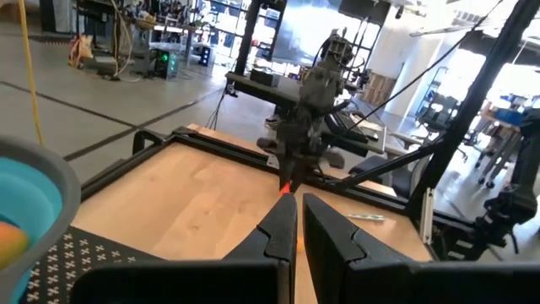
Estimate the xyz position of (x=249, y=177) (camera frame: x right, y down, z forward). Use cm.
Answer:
(-6.1, 6.2, 73.4)

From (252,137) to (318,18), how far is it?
2.265 meters

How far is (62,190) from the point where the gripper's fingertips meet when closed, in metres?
0.188

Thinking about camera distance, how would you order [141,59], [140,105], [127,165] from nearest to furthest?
[127,165], [140,105], [141,59]

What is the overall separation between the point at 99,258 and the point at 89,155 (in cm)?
229.8

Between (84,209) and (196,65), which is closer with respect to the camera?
(84,209)

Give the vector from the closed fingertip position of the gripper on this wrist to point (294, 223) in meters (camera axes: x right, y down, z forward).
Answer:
(-0.003, 0.001, -0.028)

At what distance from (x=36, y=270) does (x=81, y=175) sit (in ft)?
6.699

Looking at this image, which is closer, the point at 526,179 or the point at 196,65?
the point at 526,179

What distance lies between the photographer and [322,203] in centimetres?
9.3

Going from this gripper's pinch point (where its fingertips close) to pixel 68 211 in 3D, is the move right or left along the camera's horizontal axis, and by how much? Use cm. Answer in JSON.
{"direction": "left", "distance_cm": 14.2}

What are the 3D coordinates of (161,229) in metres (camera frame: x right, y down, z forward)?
(-0.195, 0.131, 0.479)

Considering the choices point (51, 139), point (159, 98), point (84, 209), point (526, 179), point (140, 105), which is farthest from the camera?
point (159, 98)

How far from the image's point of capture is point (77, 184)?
0.199 meters

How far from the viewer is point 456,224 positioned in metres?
0.791

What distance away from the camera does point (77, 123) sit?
8.378ft

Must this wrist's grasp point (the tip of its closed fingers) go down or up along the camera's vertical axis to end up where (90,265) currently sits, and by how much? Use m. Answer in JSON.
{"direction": "down", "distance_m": 0.076}

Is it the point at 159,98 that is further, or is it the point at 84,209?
the point at 159,98

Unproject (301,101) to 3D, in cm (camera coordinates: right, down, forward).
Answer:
(5.4, -9.7, 50.3)

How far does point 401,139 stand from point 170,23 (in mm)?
4761

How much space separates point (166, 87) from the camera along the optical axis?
14.547ft

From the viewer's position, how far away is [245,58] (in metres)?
1.298

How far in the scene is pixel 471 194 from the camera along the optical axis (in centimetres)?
368.9

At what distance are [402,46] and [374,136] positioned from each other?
4.625m

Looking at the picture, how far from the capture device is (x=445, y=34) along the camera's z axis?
4726 mm

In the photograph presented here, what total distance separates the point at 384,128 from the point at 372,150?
433 mm

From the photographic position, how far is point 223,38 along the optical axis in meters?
5.566
